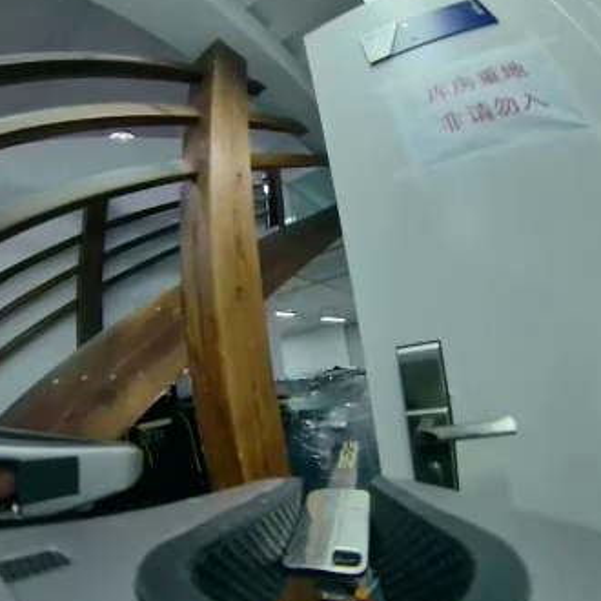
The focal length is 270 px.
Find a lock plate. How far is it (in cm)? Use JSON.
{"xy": [423, 397], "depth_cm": 39.4}
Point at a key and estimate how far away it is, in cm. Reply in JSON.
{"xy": [336, 530], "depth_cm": 8.9}
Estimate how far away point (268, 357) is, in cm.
66.6
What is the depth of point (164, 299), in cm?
59.5
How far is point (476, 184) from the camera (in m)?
0.355
